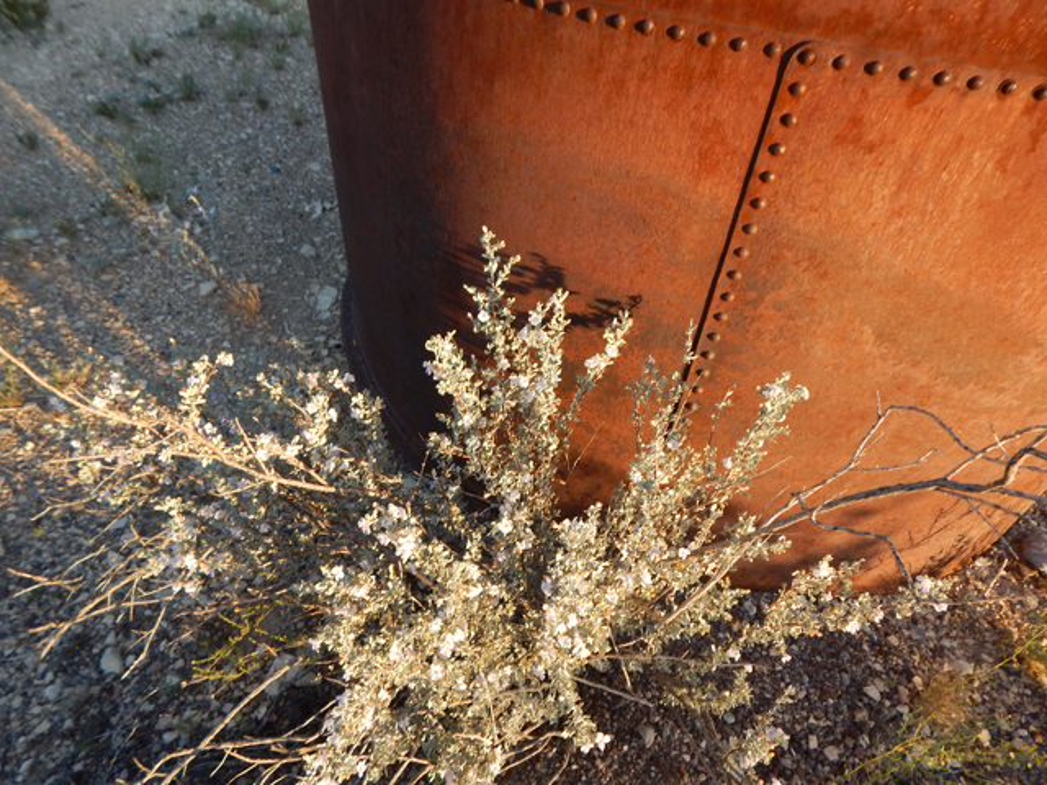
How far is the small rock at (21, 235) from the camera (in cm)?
420.9
